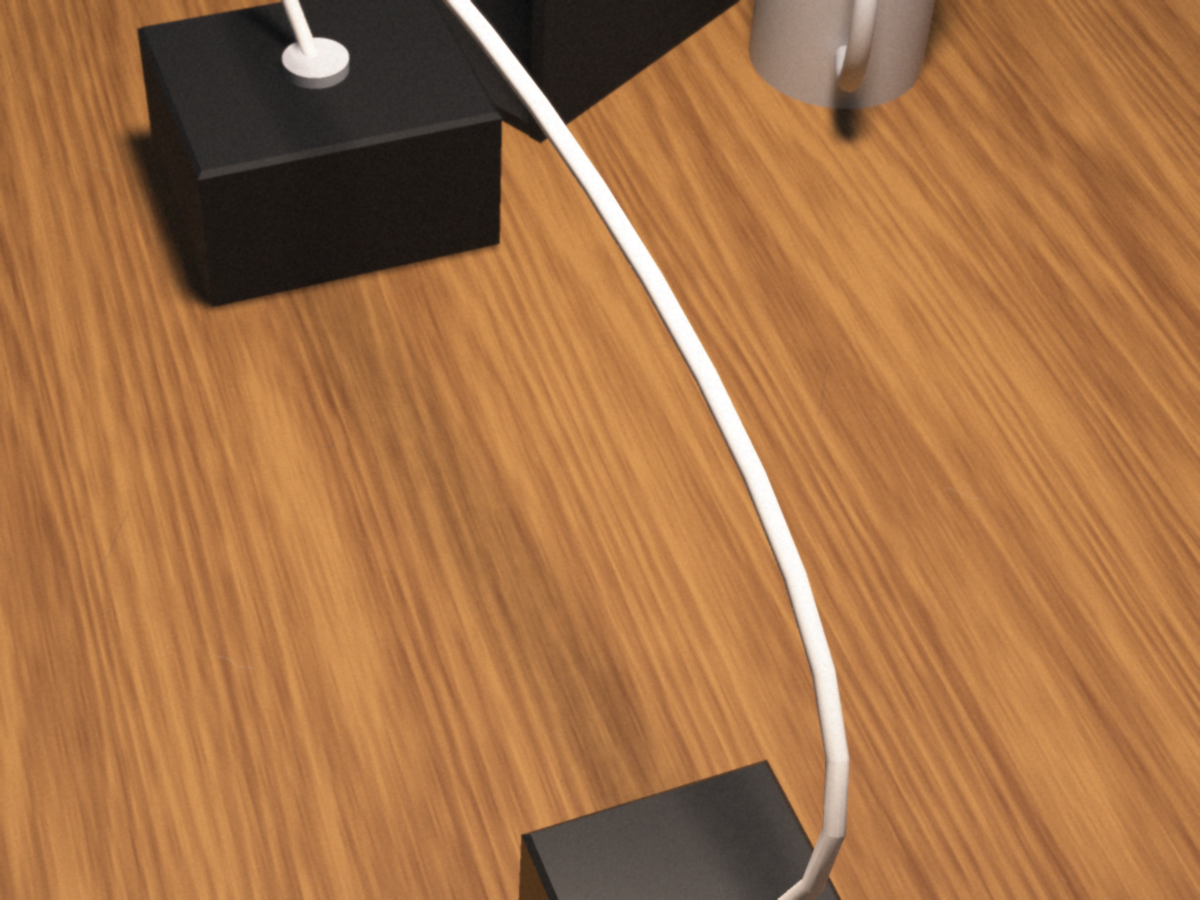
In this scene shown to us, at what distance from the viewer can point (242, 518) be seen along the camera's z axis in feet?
2.359

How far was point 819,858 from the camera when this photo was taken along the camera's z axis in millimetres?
522

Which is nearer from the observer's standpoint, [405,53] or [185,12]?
[405,53]

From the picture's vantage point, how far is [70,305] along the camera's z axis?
0.787 m

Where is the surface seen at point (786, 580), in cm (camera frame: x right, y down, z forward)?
(4.6, 3.2, 51.8)

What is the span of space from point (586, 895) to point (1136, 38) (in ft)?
1.761

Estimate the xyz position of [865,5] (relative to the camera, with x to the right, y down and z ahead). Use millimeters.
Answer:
(103, -173, 814)

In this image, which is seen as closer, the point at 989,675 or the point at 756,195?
the point at 989,675

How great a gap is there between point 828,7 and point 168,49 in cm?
26.7

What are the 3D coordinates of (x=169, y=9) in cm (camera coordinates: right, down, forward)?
(-18.9, -19.3, 91.9)

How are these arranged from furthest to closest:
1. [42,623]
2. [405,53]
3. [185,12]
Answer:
1. [185,12]
2. [405,53]
3. [42,623]

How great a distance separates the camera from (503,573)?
708 millimetres

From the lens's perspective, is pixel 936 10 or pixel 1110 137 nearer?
pixel 1110 137

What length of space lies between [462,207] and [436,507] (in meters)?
0.134

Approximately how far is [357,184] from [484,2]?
18.4cm

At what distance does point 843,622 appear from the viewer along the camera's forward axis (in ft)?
2.298

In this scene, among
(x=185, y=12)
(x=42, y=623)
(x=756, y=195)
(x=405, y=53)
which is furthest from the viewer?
(x=185, y=12)

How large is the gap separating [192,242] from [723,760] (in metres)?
0.297

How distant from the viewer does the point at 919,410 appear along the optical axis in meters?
0.771

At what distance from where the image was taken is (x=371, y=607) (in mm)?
695

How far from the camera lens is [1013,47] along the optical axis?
3.050ft

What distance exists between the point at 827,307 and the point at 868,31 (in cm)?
11.1

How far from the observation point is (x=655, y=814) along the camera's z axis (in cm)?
59.0
